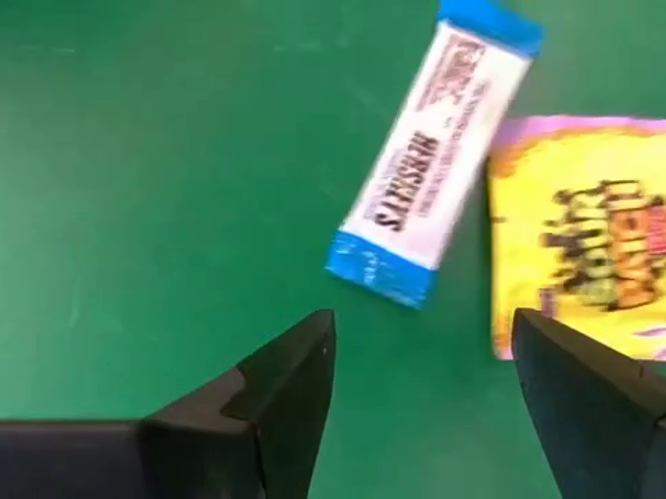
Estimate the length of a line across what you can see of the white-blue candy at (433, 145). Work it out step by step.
Real size ≈ 2.9 cm
Opposite edges: (393, 128), (479, 166)
Apparent size = sqrt((479 - 393)^2 + (166 - 128)^2) = 94 px
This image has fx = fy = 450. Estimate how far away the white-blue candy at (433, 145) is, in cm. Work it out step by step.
Distance = focal length * real size / apparent size = 450 * 2.9 / 94 = 13.9 cm
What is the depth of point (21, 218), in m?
0.15
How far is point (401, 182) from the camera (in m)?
0.14
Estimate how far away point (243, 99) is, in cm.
14.8
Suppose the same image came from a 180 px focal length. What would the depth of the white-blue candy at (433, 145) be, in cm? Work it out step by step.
Distance = focal length * real size / apparent size = 180 * 2.9 / 94 = 5.6 cm
